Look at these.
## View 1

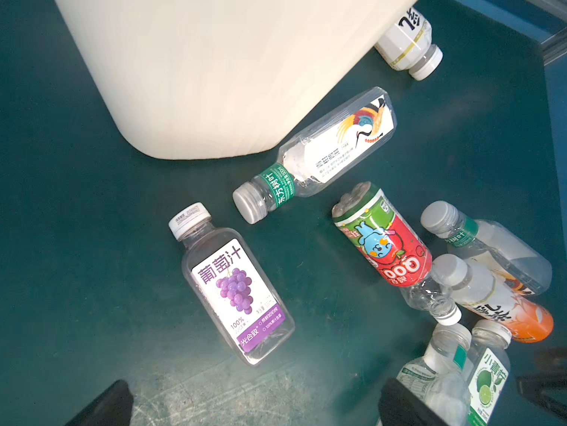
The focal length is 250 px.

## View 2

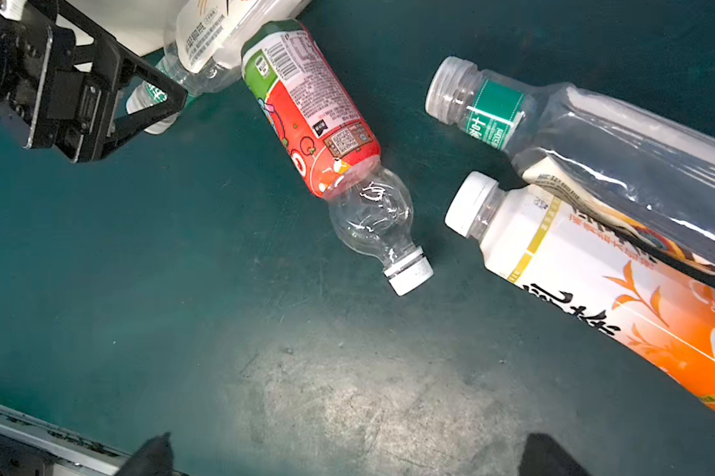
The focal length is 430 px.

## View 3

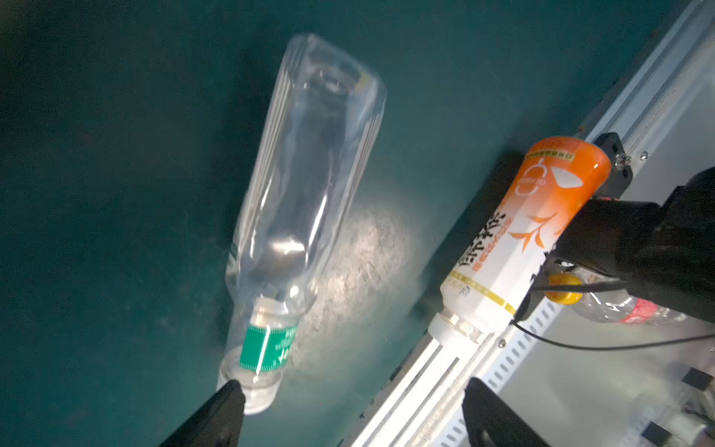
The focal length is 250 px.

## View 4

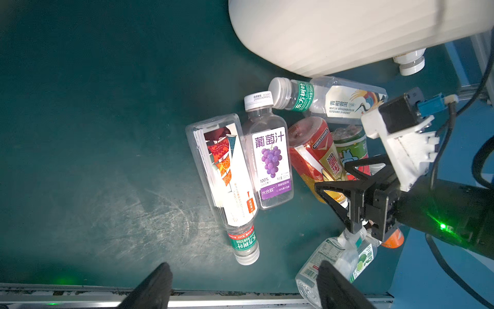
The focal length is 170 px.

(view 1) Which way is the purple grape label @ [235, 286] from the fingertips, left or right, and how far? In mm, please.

Close to 20 mm to the left.

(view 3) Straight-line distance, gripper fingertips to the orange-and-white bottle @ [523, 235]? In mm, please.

176 mm, roughly.

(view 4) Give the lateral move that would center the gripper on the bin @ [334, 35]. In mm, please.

Approximately 90 mm to the right.

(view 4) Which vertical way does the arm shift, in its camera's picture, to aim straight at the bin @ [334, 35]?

Up.

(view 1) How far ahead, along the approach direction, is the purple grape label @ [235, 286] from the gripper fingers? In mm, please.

132 mm forward.

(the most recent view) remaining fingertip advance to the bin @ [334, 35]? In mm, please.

Close to 146 mm.

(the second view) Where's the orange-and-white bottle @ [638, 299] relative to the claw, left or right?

I'm going with right.

